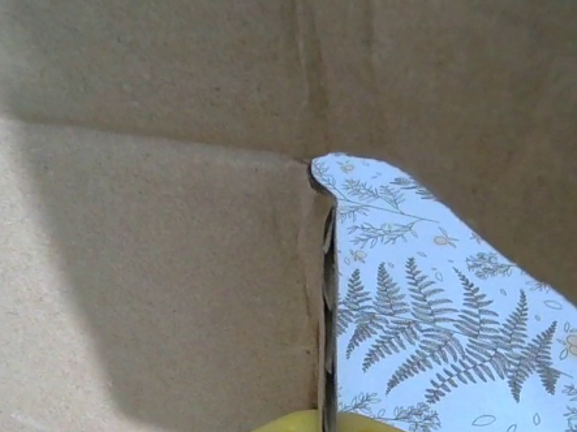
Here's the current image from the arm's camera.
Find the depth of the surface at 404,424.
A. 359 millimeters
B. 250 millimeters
B. 250 millimeters
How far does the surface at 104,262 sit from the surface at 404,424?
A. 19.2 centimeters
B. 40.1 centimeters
A. 19.2 centimeters
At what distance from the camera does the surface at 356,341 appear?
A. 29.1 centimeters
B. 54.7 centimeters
A. 29.1 centimeters
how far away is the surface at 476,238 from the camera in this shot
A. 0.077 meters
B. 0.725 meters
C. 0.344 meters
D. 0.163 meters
C. 0.344 meters
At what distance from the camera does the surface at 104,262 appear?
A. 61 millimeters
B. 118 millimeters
B. 118 millimeters
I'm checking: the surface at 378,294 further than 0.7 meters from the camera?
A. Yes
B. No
B. No
